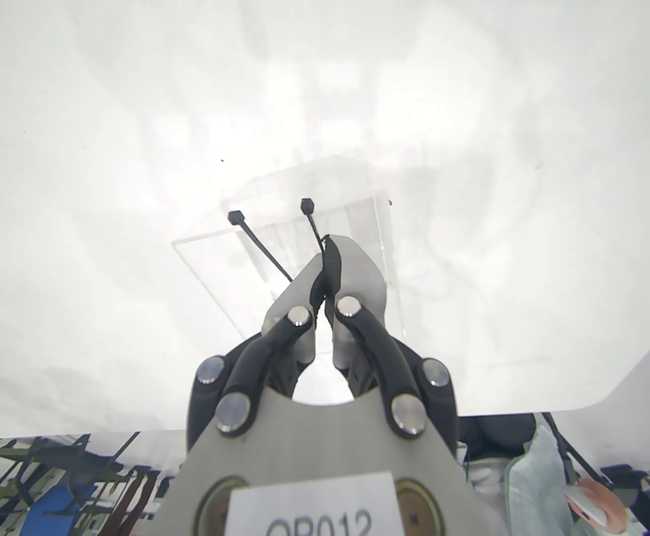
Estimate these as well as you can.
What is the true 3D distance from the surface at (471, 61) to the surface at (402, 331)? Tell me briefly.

Measured in 3D, the distance from the surface at (471, 61) to the surface at (402, 331) is 174 millimetres.

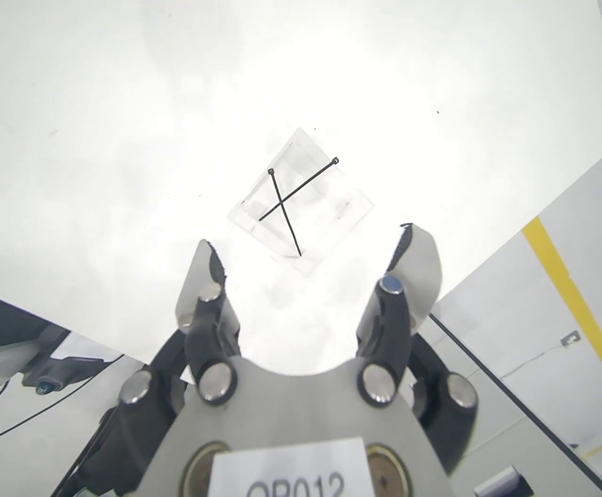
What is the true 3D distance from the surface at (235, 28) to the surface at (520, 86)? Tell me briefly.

Measured in 3D, the distance from the surface at (235, 28) to the surface at (520, 86) is 268 millimetres.

